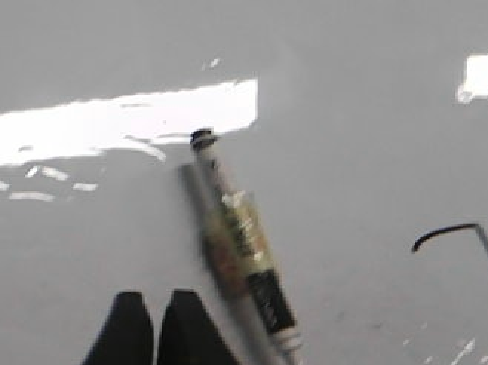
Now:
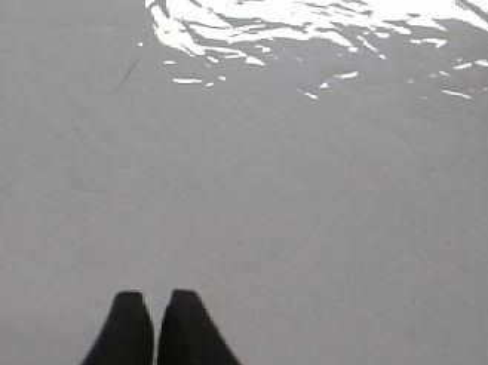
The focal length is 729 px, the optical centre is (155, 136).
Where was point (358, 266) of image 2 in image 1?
out of view
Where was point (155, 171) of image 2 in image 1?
out of view
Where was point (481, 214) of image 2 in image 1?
out of view
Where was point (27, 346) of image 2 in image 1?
out of view
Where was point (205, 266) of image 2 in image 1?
out of view
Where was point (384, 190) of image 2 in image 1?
out of view
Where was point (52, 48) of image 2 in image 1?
out of view
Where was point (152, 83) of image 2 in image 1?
out of view
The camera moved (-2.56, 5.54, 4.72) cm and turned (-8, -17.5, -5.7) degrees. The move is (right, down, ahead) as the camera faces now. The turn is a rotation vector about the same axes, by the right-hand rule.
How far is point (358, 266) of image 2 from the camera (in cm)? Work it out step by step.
Same point in image 1: out of view, so can't triangulate
Estimated depth ≈ 27.2 cm
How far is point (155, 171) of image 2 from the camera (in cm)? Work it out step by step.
Same point in image 1: out of view, so can't triangulate
Estimated depth ≈ 28.3 cm
